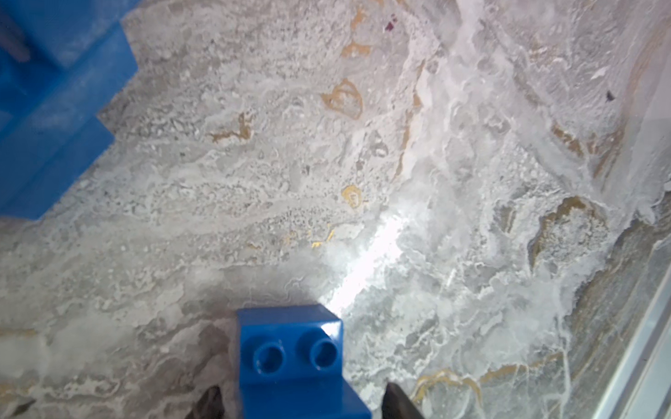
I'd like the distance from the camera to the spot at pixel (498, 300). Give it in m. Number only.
0.144

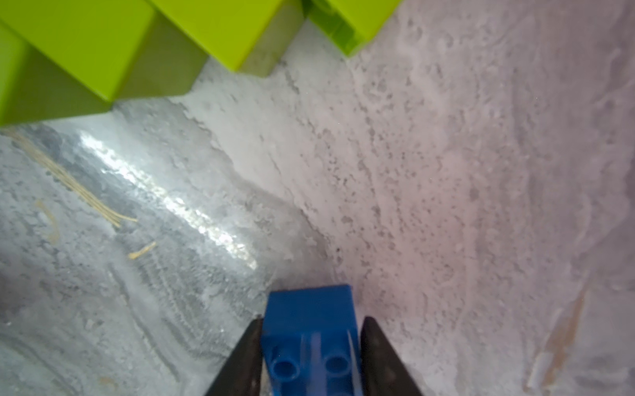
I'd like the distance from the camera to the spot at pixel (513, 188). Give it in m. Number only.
0.091

